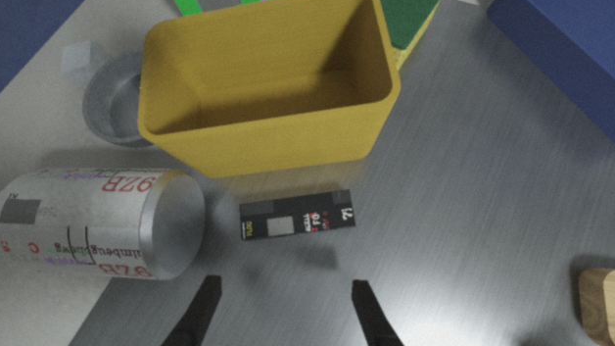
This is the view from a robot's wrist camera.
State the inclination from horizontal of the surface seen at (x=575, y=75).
90°
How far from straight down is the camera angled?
17°
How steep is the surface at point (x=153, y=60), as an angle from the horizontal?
89°
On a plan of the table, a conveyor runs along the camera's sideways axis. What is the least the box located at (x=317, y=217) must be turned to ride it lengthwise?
8°
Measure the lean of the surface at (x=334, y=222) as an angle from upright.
90°
